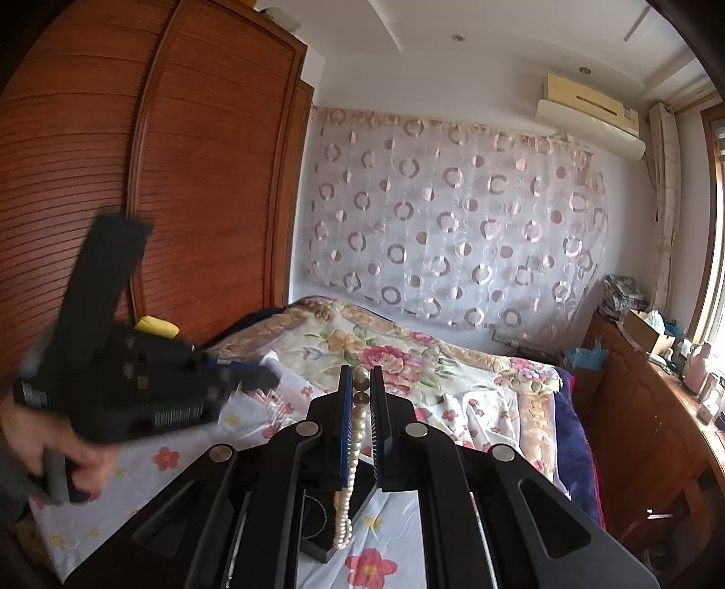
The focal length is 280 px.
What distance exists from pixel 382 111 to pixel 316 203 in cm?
92.6

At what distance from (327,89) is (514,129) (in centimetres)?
154.2

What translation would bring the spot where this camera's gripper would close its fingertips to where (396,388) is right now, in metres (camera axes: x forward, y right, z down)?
(0.843, 0.125, 0.260)

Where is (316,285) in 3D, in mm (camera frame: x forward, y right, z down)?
(2380, -389, -176)

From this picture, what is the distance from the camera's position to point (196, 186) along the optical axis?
2.606 feet

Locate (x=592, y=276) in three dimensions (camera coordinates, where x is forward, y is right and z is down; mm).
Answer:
(1480, 1645, -207)

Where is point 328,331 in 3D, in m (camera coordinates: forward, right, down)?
(1.240, -0.147, 0.115)

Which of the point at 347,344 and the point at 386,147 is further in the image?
the point at 386,147

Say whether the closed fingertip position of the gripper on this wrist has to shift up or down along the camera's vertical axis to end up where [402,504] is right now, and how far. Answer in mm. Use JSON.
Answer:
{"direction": "down", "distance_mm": 223}

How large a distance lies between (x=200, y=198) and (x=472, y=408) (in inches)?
48.43

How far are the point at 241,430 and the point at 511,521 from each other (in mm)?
426

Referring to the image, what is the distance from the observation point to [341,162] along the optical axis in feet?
6.503

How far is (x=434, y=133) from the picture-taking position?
1671 mm

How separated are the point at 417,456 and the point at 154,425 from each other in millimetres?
113

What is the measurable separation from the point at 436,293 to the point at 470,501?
204.1 cm

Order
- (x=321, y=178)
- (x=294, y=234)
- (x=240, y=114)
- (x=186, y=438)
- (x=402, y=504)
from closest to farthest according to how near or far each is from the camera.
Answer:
(x=402, y=504)
(x=186, y=438)
(x=240, y=114)
(x=321, y=178)
(x=294, y=234)

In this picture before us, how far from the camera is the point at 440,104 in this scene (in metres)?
1.595

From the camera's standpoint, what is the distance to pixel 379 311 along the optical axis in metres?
2.230

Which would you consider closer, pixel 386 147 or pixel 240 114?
pixel 240 114

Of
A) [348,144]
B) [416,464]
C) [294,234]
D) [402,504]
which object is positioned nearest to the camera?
[416,464]

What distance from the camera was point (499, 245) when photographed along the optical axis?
5.700 ft

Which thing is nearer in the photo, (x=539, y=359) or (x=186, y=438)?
(x=186, y=438)

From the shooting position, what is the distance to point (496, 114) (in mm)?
1462

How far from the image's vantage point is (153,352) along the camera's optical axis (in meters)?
0.148

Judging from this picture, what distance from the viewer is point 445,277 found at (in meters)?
1.954

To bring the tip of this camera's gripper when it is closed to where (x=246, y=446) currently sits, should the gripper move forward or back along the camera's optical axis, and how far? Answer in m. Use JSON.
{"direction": "forward", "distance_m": 0.220}

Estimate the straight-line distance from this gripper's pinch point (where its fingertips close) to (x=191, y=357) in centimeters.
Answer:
13.0
